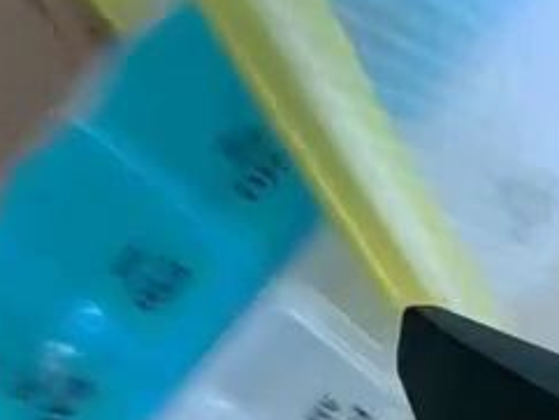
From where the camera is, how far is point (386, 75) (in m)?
0.167

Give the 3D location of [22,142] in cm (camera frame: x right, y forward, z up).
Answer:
(-5.2, 14.4, 1.4)

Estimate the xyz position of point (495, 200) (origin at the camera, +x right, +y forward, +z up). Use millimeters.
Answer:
(48, 187, 2)

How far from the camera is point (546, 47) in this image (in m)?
0.182

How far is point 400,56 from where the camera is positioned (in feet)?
0.548

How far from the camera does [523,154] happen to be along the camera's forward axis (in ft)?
0.613

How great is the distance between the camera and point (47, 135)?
145 millimetres

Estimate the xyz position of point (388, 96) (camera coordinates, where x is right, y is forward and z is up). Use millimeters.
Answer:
(22, 168, 24)

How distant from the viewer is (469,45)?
17.4 centimetres

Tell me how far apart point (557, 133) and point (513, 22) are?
29 mm

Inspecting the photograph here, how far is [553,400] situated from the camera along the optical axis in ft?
0.264

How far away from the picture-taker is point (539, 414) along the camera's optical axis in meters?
0.083

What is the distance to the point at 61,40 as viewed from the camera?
142mm

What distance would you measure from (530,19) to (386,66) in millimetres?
36
